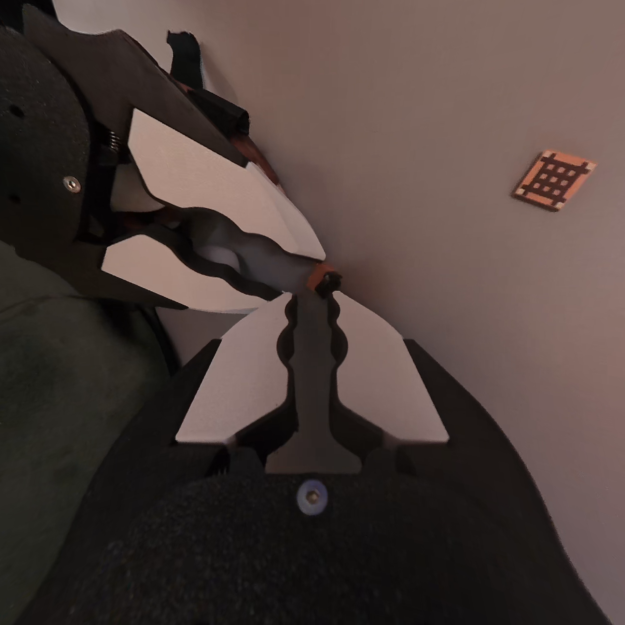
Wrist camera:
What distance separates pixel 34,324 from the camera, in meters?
0.190 meters

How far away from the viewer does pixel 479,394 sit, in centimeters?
11.6 centimeters

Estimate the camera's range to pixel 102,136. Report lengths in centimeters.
9.7 centimeters

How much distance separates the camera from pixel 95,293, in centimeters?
12.7 centimeters

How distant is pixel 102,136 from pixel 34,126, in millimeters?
18 millimeters

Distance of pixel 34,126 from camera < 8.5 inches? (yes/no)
yes

